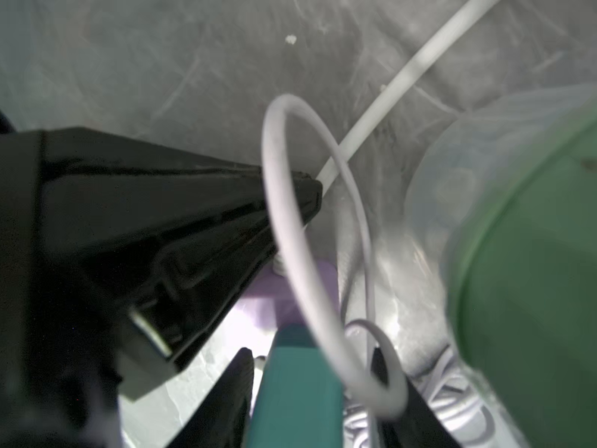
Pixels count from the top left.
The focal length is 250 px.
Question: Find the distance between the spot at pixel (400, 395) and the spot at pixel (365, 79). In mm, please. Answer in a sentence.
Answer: That's roughly 98 mm.

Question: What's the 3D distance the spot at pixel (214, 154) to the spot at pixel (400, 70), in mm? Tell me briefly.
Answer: Estimated: 82 mm.

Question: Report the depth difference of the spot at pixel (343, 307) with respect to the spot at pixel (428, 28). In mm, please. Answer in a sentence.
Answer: Depth difference is 48 mm.

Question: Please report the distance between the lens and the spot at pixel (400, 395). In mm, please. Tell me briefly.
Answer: Around 64 mm.

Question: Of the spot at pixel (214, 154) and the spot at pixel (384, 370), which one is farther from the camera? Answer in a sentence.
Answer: That would be the spot at pixel (214, 154).

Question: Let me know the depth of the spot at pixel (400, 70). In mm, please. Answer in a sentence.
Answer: The depth is 94 mm.

